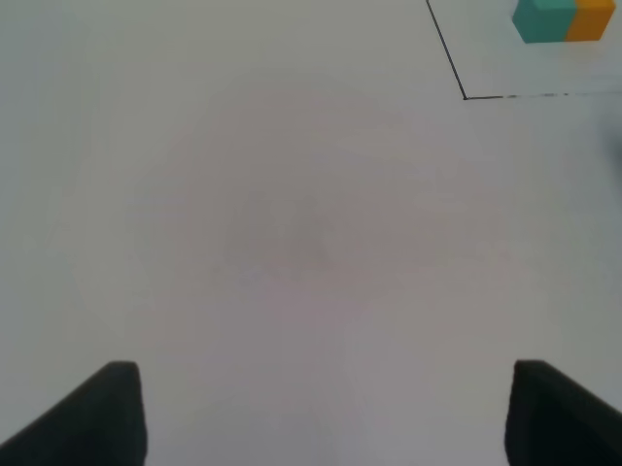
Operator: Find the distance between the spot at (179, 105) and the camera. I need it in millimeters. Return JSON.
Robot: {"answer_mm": 487}
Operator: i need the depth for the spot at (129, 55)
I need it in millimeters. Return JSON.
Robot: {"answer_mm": 521}
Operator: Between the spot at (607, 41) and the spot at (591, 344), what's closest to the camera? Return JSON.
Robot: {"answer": "spot at (591, 344)"}
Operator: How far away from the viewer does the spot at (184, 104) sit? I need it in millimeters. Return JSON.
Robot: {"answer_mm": 488}
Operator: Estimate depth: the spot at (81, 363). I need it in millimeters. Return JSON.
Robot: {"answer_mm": 351}
